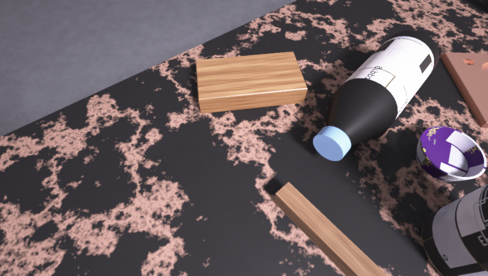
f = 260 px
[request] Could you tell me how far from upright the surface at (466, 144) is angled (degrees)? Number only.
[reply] 18
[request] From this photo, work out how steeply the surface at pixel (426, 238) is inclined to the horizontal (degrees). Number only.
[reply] 90
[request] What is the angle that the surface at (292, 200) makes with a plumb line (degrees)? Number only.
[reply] 90
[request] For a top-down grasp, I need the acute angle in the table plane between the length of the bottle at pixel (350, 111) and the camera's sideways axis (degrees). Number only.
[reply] 47
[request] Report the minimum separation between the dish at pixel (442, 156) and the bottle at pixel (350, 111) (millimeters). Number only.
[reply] 28
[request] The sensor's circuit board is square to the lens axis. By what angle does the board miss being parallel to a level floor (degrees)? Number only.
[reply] 34
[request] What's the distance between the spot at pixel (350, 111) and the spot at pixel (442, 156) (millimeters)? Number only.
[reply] 114
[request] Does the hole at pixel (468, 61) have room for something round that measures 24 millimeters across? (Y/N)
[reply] N
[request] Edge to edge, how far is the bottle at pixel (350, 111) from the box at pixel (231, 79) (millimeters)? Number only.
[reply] 28
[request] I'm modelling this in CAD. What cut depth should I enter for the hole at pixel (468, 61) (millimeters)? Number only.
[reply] 6
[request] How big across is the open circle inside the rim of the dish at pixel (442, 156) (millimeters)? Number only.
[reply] 54
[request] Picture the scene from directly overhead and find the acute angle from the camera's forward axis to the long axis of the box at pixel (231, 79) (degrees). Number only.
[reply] 81
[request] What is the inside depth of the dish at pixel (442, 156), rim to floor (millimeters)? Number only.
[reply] 14
